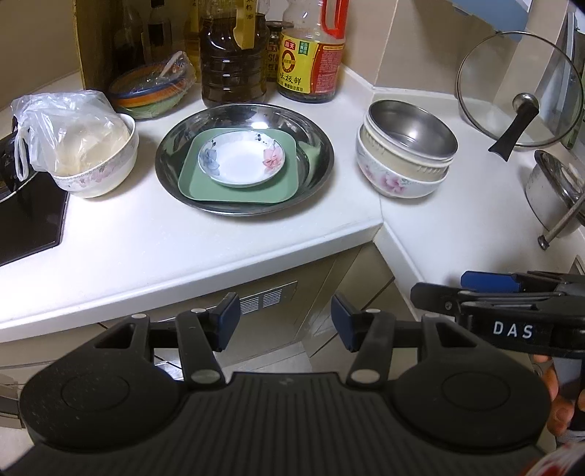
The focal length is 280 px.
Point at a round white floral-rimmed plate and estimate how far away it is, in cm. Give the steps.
Pixel: (238, 157)
Edge pixels: (197, 158), (285, 158)
Apparent size = 285 - 197 = 88 px
Actual size: about 10.4 cm
Distance = focal length * actual size / apparent size = 280 * 10.4 / 88 = 33.1 cm
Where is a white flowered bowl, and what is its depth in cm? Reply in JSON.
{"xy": [388, 182], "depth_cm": 27.9}
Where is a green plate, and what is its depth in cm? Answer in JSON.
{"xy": [196, 185], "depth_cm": 30.7}
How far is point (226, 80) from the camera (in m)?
0.358
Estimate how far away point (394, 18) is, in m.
0.296
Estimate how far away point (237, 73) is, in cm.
35.2
